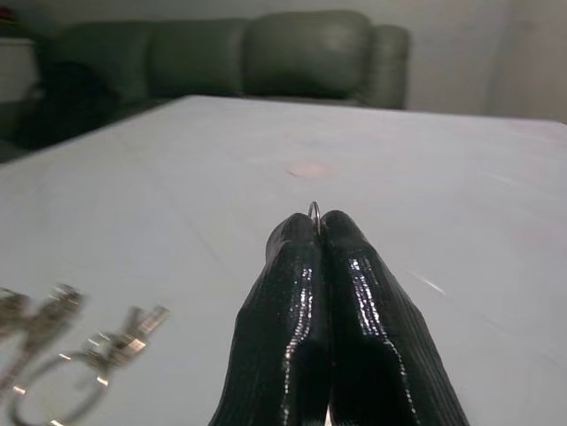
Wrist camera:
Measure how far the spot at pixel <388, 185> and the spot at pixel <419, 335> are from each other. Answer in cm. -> 33.8
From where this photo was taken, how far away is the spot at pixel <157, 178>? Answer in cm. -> 40.9
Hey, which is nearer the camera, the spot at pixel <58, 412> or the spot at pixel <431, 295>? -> spot at pixel <58, 412>
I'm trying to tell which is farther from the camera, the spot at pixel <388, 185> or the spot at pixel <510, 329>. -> spot at pixel <388, 185>
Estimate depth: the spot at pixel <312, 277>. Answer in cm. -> 6.8
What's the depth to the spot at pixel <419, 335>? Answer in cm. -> 6.2
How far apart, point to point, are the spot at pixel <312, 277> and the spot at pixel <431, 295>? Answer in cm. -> 18.8
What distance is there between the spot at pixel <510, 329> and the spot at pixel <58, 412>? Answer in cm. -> 23.4
